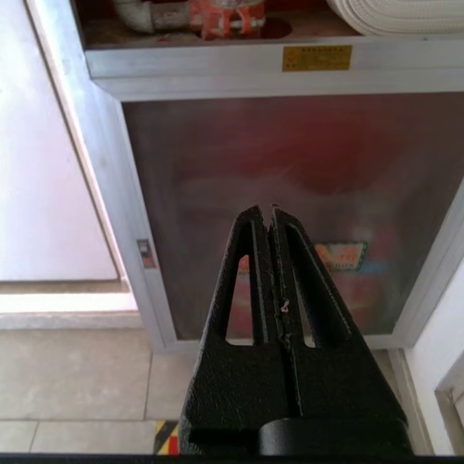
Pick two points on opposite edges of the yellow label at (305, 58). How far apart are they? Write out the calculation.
Real size ≈ 9.0 cm
Edges: (282, 59), (349, 57)
Apparent size = √((349 - 282)² + (59 - 57)²) = 67 px
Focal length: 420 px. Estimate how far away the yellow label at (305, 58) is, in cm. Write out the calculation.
Depth = focal length · real size / apparent size = 420 · 9.0 / 67 = 56.4 cm
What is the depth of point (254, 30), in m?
0.576
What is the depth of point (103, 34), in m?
0.628
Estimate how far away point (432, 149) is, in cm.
67.1
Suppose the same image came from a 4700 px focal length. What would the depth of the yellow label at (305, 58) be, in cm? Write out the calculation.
Depth = focal length · real size / apparent size = 4700 · 9.0 / 67 = 631.3 cm
